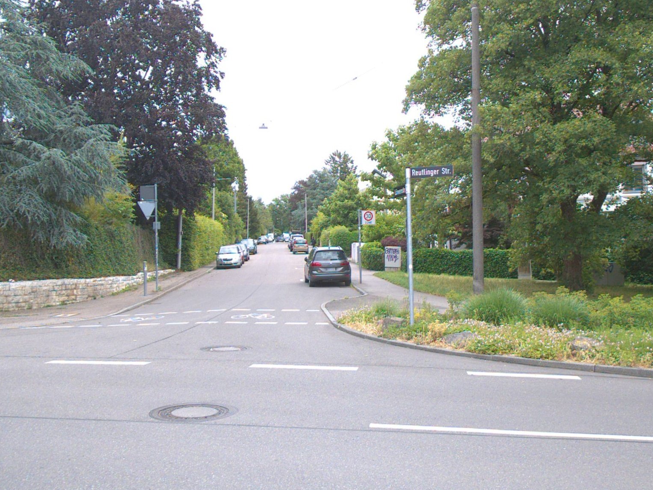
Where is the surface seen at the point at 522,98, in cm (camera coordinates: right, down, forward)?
(608, -435, 2115)

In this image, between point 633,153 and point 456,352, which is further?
point 633,153

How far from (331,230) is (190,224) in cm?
3046

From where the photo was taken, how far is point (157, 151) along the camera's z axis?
121 feet

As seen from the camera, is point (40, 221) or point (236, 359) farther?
point (40, 221)

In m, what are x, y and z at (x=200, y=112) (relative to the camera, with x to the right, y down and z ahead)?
(-7.15, -7.18, 39.54)

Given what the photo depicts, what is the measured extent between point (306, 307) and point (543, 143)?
10.2 meters

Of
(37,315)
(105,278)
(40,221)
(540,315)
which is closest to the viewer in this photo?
(540,315)

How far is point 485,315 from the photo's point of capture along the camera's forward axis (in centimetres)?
1343

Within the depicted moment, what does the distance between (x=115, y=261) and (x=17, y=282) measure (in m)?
8.82

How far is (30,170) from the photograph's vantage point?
2184cm

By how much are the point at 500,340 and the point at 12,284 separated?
16428mm

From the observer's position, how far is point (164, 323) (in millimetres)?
16710

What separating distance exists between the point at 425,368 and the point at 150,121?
29996 millimetres

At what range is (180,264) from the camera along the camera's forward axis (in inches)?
1725

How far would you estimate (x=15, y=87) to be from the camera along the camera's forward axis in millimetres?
21845

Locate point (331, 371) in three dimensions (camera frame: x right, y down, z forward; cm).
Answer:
(7, 163, 932)

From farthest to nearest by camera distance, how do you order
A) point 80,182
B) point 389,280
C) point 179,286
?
point 179,286 > point 389,280 > point 80,182

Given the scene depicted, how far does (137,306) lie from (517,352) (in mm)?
15291

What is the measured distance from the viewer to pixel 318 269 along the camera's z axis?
92.6 feet

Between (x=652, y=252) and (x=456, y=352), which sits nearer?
(x=456, y=352)

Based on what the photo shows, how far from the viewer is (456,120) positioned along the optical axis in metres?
25.1

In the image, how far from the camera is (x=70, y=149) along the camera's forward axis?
23.9 metres
